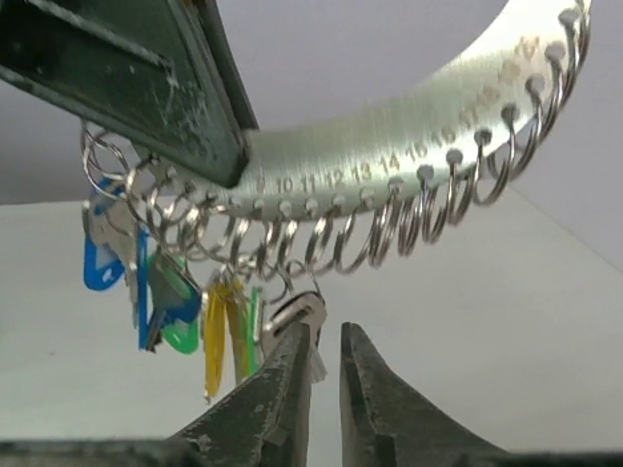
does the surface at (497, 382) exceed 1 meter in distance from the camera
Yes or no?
No.
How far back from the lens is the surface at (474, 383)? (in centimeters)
49.1 centimeters.
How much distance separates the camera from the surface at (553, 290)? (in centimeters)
63.7 centimeters.
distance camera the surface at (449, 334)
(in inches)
21.4 inches.
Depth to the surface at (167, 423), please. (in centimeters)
40.5 centimeters.
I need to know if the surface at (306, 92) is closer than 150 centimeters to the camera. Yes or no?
Yes.
